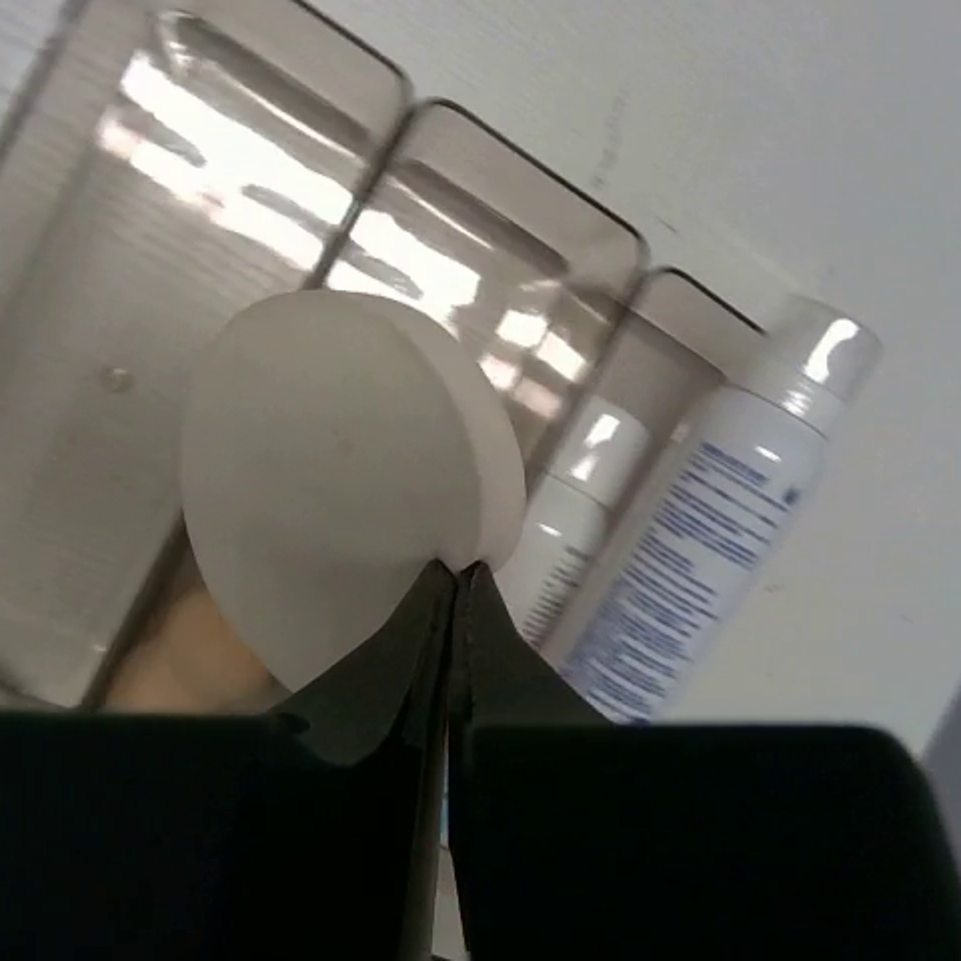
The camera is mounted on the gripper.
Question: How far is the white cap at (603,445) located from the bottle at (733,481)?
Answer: 5.2 centimetres

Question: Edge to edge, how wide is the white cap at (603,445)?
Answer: 2.6 centimetres

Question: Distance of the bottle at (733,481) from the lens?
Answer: 22.0 centimetres

